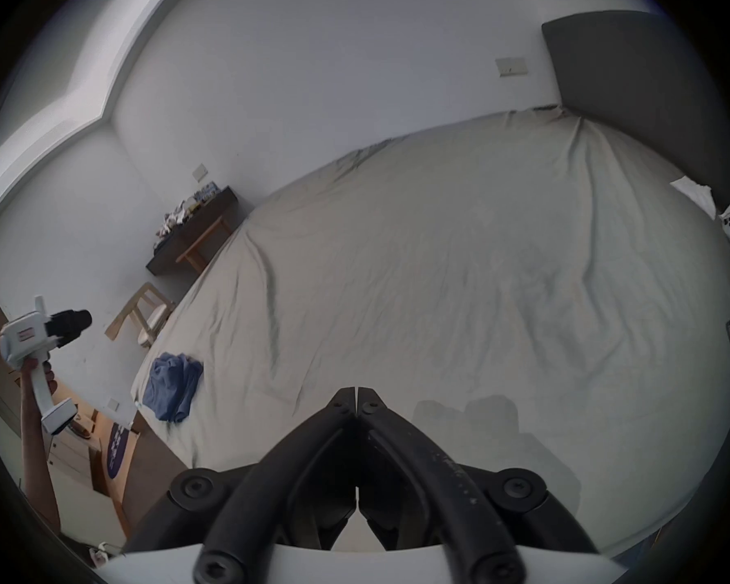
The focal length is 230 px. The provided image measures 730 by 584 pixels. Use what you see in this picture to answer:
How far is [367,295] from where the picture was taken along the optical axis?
36.5 cm

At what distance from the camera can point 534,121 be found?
62.0 cm

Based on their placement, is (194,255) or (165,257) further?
(165,257)

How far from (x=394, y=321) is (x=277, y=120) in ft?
4.720

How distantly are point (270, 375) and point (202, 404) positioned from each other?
192 millimetres

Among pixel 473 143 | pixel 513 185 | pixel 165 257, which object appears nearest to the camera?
pixel 513 185

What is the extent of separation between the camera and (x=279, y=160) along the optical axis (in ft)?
4.238

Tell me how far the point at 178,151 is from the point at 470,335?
2.225 meters

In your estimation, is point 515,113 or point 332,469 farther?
point 515,113

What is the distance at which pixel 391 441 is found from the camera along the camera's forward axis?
6.6 centimetres

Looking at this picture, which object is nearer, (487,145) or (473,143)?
(487,145)

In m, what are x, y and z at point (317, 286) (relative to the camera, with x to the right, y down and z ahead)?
(-0.091, -0.011, 0.440)

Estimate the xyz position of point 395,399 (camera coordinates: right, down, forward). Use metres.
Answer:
(0.034, 0.118, 0.236)

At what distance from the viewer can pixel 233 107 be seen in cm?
100.1

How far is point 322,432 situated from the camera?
0.070 m

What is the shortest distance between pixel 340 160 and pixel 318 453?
1381 millimetres

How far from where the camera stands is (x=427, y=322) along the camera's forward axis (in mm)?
286

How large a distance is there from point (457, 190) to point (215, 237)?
1.570 metres

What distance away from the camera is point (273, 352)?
364 mm

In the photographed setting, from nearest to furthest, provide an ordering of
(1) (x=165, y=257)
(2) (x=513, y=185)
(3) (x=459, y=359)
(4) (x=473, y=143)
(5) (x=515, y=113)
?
(3) (x=459, y=359) < (2) (x=513, y=185) < (4) (x=473, y=143) < (5) (x=515, y=113) < (1) (x=165, y=257)

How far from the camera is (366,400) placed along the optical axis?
9.2cm

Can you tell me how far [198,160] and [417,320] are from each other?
6.535 feet

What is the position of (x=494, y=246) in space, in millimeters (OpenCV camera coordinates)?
(199, -69, 316)
